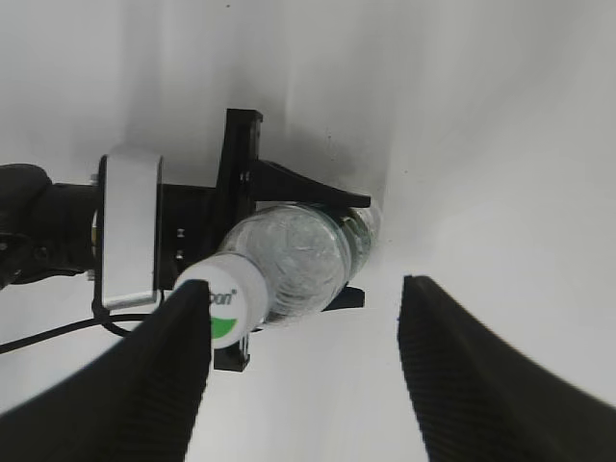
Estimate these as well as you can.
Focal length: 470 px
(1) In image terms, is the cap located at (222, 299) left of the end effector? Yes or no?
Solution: yes
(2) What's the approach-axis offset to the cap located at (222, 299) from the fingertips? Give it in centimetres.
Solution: I'd say 2.8 centimetres.
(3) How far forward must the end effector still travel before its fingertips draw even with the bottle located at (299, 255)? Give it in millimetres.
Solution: 87 millimetres ahead.
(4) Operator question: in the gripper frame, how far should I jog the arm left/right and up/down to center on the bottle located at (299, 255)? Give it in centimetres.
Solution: The gripper should go 0.1 centimetres to the left and 3.3 centimetres down.
